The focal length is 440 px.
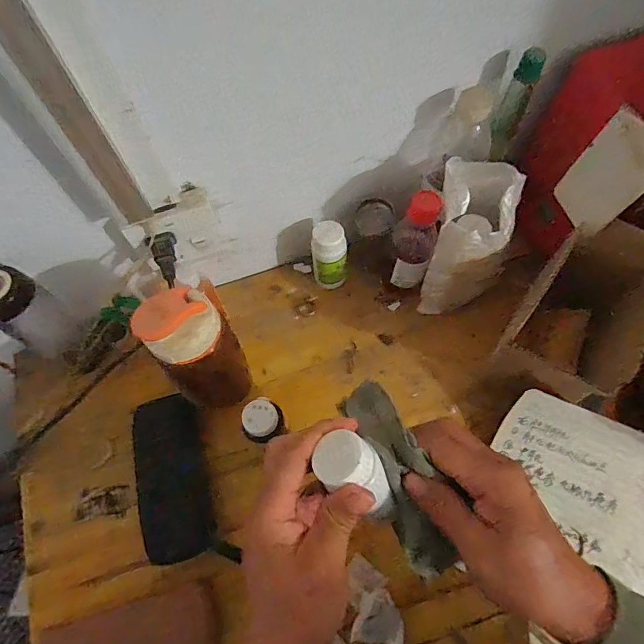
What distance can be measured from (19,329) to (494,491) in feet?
1.48

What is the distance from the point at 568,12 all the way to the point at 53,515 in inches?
26.65

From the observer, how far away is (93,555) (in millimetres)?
448

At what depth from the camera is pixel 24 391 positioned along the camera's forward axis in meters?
0.48

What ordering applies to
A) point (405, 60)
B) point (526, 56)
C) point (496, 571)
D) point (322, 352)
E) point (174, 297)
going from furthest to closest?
point (322, 352) → point (405, 60) → point (526, 56) → point (174, 297) → point (496, 571)

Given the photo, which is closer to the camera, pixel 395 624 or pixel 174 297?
pixel 174 297

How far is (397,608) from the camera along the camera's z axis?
41.3 cm

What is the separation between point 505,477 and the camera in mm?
274

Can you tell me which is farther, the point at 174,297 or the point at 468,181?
the point at 468,181

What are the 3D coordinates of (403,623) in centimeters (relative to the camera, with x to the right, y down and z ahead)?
(7.6, 28.2, 41.0)

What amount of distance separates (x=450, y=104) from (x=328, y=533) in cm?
40.6

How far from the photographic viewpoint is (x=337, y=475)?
277 mm

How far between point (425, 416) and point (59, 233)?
0.42 meters

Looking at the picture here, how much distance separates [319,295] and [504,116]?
279 millimetres

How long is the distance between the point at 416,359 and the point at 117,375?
34.2 cm

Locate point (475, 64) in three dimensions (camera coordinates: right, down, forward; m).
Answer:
(0.144, -0.243, 0.414)

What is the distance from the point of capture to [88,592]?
1.415 ft

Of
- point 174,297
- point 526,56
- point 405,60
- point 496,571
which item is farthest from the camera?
point 405,60

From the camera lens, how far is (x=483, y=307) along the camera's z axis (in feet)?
1.67

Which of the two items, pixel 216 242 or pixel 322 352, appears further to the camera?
pixel 322 352

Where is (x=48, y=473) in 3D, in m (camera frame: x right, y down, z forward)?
(-0.290, 0.161, 0.467)

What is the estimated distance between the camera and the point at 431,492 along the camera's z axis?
286mm

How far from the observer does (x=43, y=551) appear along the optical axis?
44.2 cm
